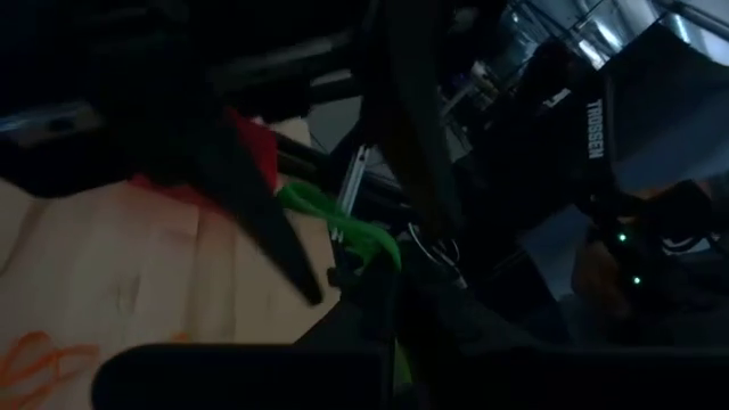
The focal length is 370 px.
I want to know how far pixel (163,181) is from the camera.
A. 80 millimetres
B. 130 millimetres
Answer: B
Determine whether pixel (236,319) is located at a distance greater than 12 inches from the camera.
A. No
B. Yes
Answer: B
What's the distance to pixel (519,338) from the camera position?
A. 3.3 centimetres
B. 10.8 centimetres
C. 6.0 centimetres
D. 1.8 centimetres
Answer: C
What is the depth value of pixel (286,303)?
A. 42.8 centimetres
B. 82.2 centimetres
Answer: A
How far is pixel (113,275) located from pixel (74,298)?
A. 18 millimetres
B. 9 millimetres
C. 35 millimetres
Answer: C
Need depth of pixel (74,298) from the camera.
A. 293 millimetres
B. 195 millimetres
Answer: A
